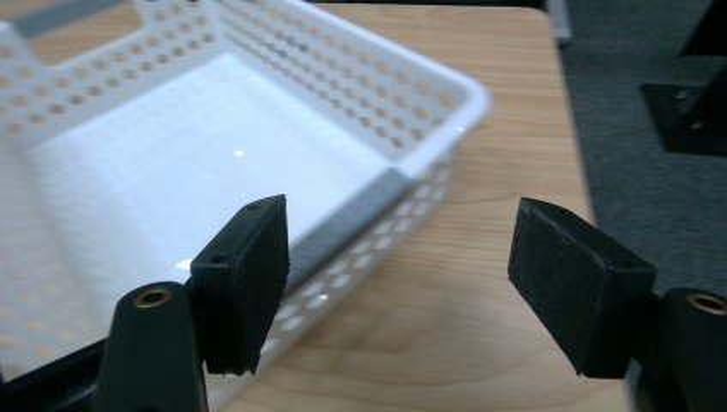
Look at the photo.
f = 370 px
Question: Tell me how far into the scene point [283, 373] sits, measured from the camera. Answer in metres.
Answer: The depth of point [283, 373] is 0.185 m.

Question: From where this photo was taken, how far away is point [474, 258], in metres?
Answer: Along the camera's viewing axis, point [474, 258] is 0.213 m out.

Question: How far into the scene is point [179, 88], counting from the camera, in metres?
Answer: Point [179, 88] lies at roughly 0.329 m from the camera.

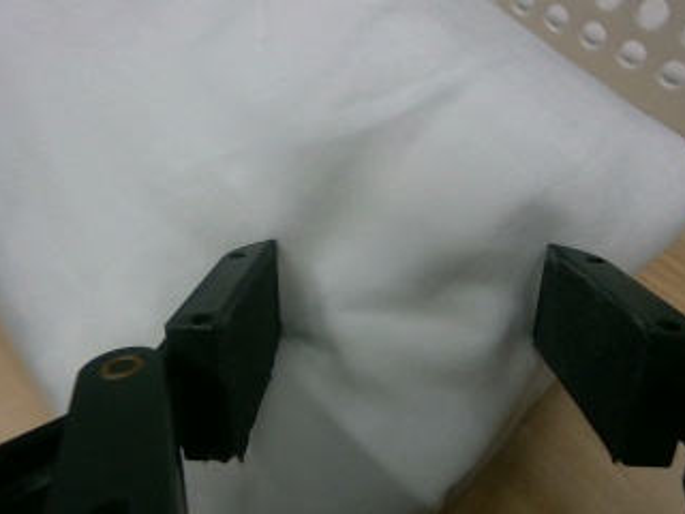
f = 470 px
Question: Tell me how far into the scene point [514, 191] sits, measured from the camera. Answer in metres.
Answer: The depth of point [514, 191] is 0.106 m.

Question: From where this photo was taken, how far away is point [559, 215], in metres?
Answer: Along the camera's viewing axis, point [559, 215] is 0.107 m out.

Question: How far into the scene is point [283, 170], counting from the camera, in metres?
Answer: Point [283, 170] lies at roughly 0.128 m from the camera.

